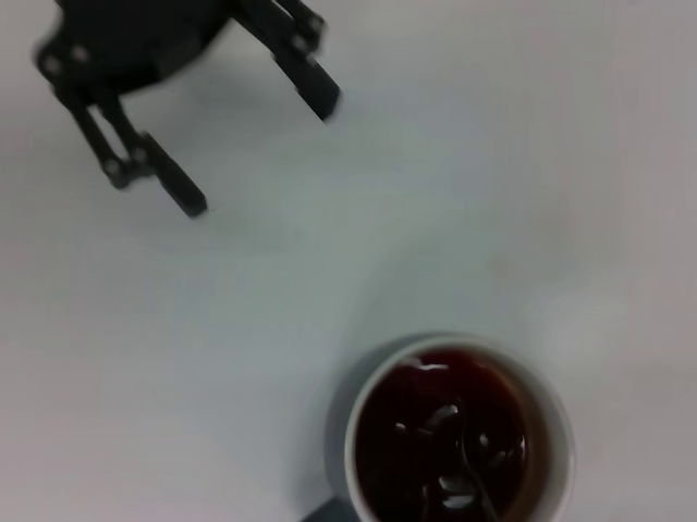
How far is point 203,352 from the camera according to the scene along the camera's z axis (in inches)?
12.20

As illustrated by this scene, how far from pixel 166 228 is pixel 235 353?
7.0cm

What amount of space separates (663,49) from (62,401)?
1.149 ft

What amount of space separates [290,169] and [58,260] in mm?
119

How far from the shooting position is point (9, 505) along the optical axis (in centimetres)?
29.2

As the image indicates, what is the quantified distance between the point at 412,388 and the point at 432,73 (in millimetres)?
167

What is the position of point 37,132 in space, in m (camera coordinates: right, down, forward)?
(-0.158, -0.065, 0.330)

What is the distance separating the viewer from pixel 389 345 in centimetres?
31.4

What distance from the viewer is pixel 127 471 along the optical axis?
0.976 ft

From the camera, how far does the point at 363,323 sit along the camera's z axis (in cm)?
31.6

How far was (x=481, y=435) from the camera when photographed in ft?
0.91

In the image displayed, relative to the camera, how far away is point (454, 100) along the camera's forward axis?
1.127 feet

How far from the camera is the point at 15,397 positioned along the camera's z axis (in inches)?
11.90

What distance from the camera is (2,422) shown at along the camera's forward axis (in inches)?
11.79

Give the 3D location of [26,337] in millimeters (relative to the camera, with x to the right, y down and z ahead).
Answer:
(-152, 35, 308)

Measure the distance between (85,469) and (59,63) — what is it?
0.18 m

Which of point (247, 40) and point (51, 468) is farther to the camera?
point (247, 40)

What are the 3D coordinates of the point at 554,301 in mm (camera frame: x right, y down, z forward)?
(97, 19, 322)

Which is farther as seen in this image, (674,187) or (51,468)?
(674,187)
